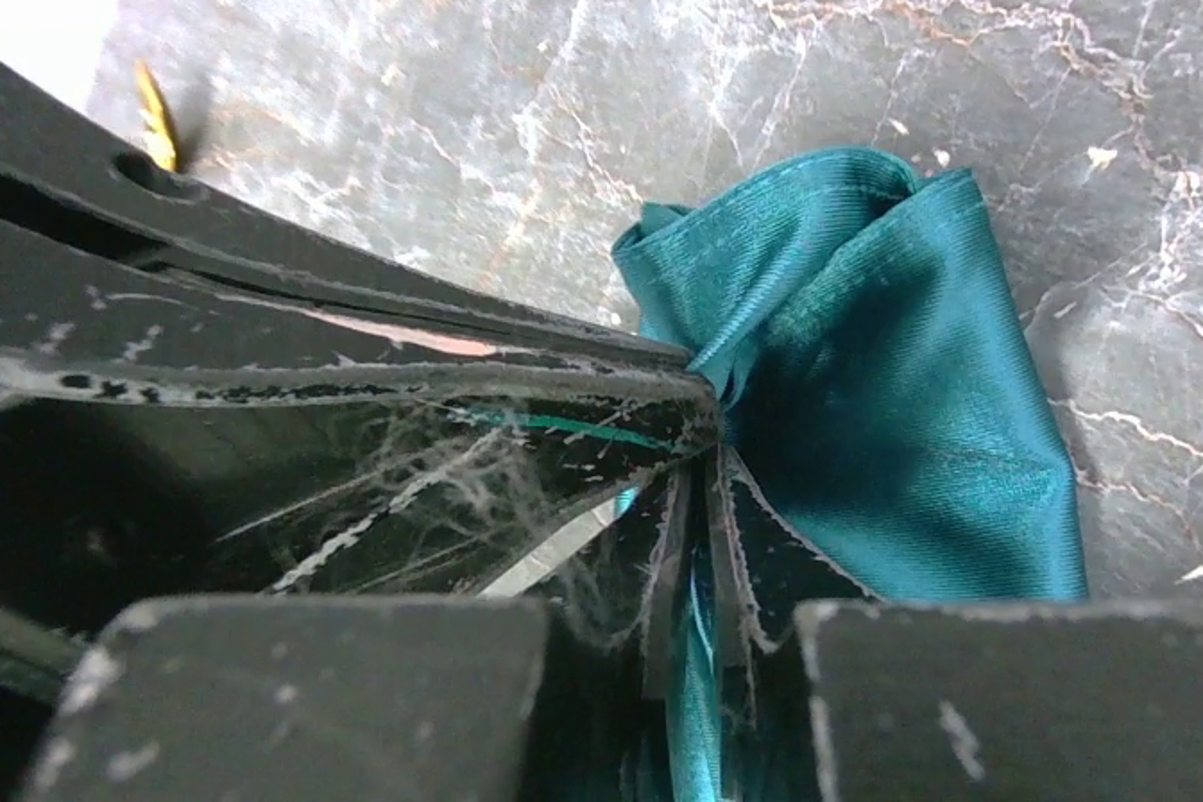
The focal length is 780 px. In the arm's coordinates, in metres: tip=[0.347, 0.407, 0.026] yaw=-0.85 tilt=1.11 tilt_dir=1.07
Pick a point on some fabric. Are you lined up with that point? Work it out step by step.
Fabric: pixel (824, 281)
Going straight down, the gripper lands at: (698, 462)
Error right in the picture ≈ 0.032 m
Error up in the picture ≈ 0.029 m
Picture right, in the arm's axes = (cos(yaw), sin(yaw)) = (cos(-0.85), sin(-0.85)) = (0.660, -0.751)
Picture up, in the arm's axes = (-sin(yaw), cos(yaw)) = (0.751, 0.660)
Move = error right × picture right + error up × picture up = 0.032 × (0.660, -0.751) + 0.029 × (0.751, 0.660) = (0.043, -0.005) m
New position = tip + move = (0.347, 0.407) + (0.043, -0.005) = (0.390, 0.402) m
Length of the move = √(0.043² + (-0.005)²) = 0.043 m
Lined up (within 0.02 m)? 0.043 ≥ 0.02, so no
